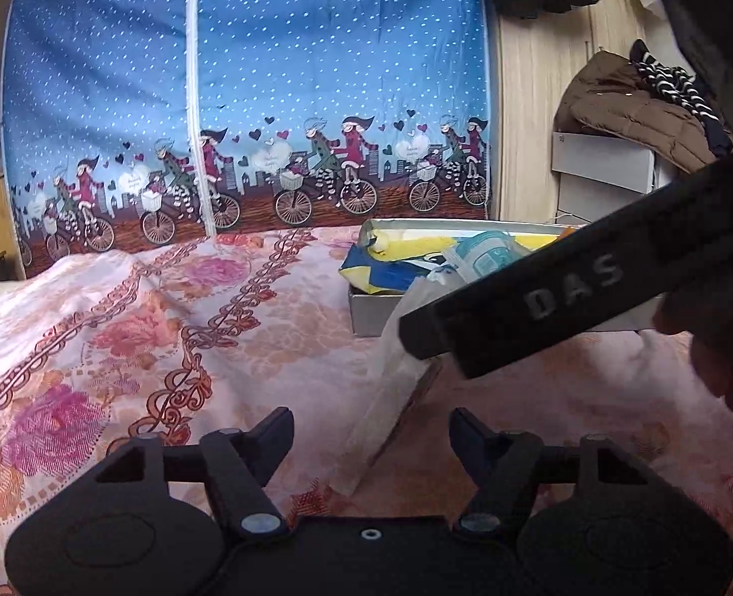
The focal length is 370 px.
### the depth at pixel <312, 153>?
93 cm.

### the depth at pixel <165, 211>?
91 cm.

### the depth at pixel <426, 247>?
49 cm.

